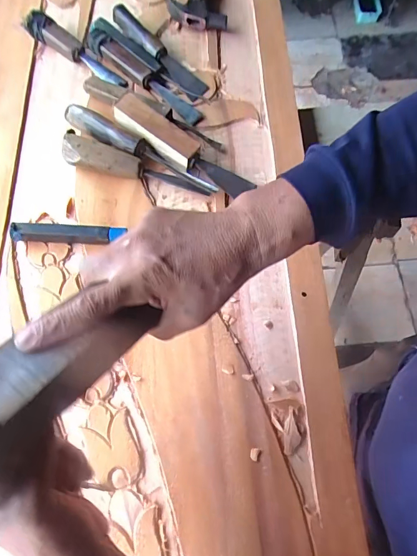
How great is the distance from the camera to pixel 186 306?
28.1 centimetres

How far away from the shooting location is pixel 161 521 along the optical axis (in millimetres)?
370

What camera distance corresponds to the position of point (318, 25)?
1.774 meters

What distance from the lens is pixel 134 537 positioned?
365 mm

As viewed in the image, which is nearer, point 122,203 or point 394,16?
point 122,203

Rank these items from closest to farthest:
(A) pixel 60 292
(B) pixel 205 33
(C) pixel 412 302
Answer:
(A) pixel 60 292 → (B) pixel 205 33 → (C) pixel 412 302

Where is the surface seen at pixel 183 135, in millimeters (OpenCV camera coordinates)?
(-34, -187, 510)

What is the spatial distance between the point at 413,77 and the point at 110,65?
192.1 cm

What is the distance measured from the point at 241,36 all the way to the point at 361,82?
1.448 meters

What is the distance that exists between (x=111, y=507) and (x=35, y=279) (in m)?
0.276

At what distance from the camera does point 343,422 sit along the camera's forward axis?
41.4 cm

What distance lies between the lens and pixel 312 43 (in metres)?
1.769

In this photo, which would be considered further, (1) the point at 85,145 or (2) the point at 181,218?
(1) the point at 85,145

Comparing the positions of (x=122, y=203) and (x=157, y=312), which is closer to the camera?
(x=157, y=312)

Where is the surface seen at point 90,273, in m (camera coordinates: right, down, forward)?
(-0.091, -0.003, 0.291)

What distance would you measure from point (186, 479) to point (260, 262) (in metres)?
0.249

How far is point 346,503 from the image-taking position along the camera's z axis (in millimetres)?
368

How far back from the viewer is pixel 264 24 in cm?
58.7

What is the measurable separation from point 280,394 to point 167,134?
0.353 meters

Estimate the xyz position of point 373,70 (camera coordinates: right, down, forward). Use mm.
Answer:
(796, -996, 1883)

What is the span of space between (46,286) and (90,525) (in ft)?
0.921

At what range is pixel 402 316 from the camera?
1.400 m

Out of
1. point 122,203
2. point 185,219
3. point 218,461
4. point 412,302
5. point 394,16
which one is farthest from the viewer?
point 394,16
